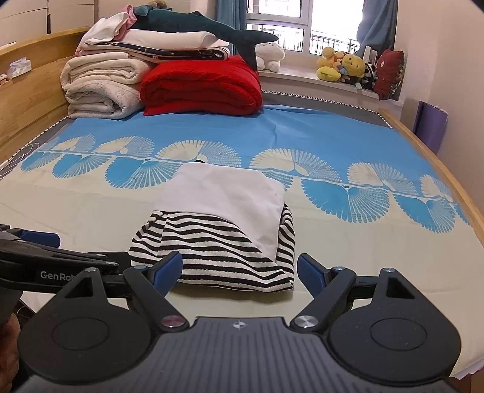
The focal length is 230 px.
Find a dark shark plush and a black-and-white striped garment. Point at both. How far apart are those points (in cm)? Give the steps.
Dark shark plush: pixel (155, 19), depth ≈ 88.5 cm
Black-and-white striped garment: pixel (219, 255), depth ≈ 34.3 cm
Gap in the image plane ≈ 118.8 cm
Depth gap = 88.5 - 34.3 = 54.2 cm
Total distance = sqrt(gap in the image plane^2 + depth gap^2) = sqrt(118.8^2 + 54.2^2) = 130.6 cm
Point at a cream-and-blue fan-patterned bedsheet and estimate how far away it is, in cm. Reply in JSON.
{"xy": [370, 206], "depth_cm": 53.1}
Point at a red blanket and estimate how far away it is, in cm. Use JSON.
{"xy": [214, 86], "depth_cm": 89.5}
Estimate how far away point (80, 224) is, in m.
0.452
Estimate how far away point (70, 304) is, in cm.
5.4
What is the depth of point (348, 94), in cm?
126.4
